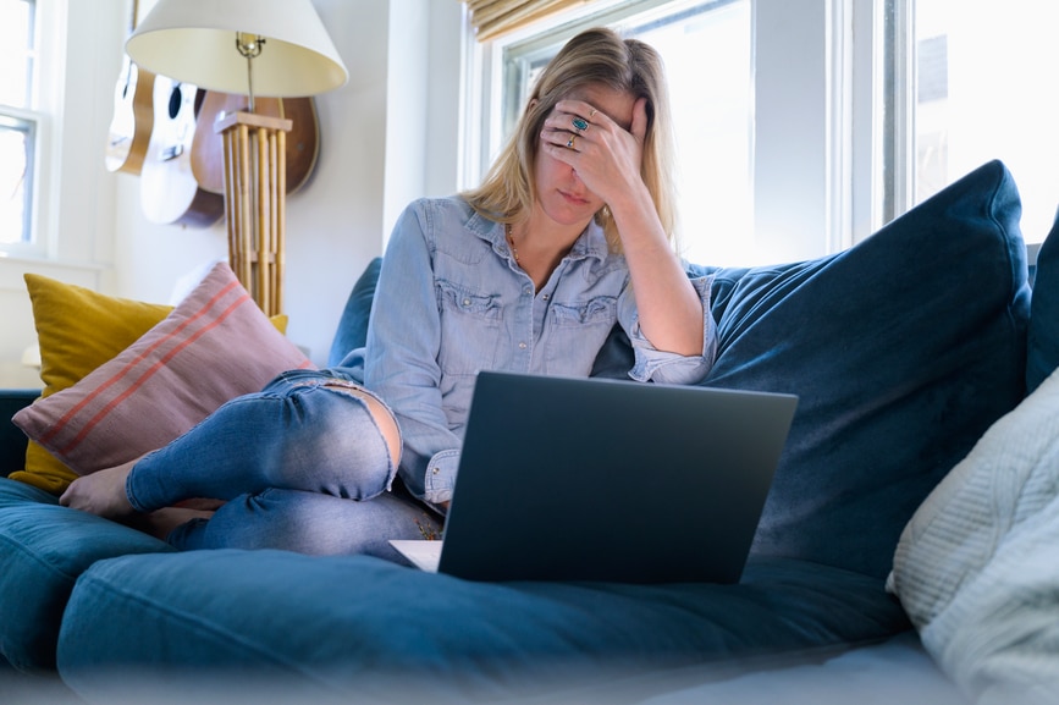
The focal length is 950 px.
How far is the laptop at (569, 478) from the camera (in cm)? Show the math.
Edge pixels: (392, 542), (746, 563)
Real span ~ 27.8 cm
Span in the image = sqrt((746 - 392)**2 + (563 - 542)**2) = 355 px
Depth = focal length * real span / span in the image = 950 * 27.8 / 355 = 74.4 cm
